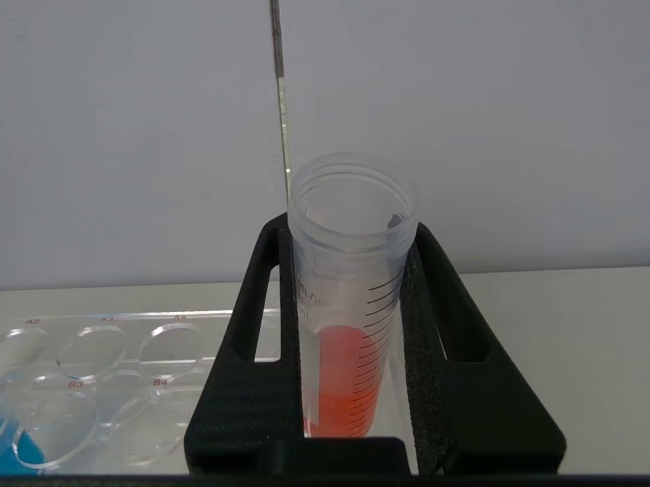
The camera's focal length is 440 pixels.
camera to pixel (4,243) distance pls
31.4 centimeters.

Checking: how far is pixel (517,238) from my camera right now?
34.7 centimeters.

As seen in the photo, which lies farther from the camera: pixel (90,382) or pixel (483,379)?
Pixel (90,382).

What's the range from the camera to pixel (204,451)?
6.3 centimeters.

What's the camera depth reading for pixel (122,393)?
22.9 centimeters.

